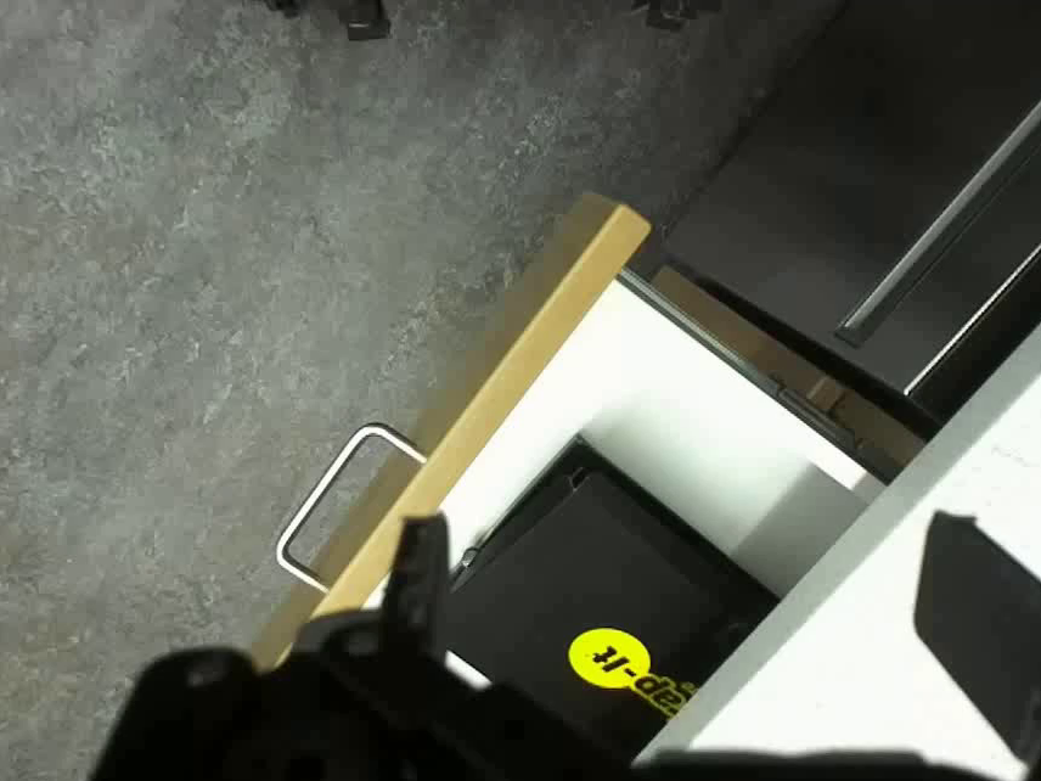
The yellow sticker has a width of 1.9 inches.
